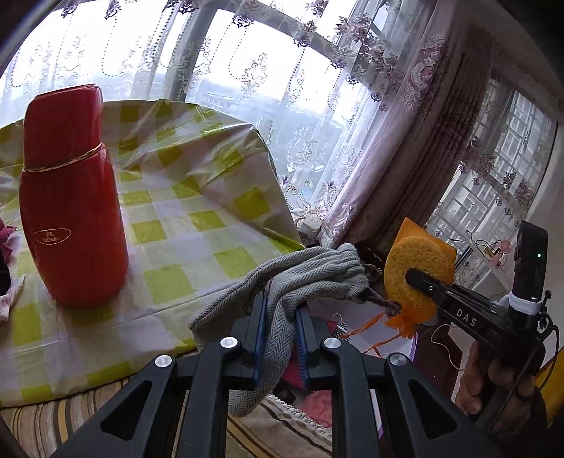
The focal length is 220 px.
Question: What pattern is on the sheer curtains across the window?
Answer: Flowers and hanging beads

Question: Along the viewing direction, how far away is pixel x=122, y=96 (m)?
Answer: About 0.397 m from the camera.

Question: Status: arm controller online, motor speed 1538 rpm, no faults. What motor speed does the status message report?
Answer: The reported motor speed is 1538 rpm.

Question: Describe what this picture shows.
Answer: A black gripper holds up a grey fabric item indoors near a curtained window, while a hand at the right works a second gripper.

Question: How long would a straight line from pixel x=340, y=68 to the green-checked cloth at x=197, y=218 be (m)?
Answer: They're about 0.831 m apart.

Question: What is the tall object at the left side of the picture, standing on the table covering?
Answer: A shiny red container

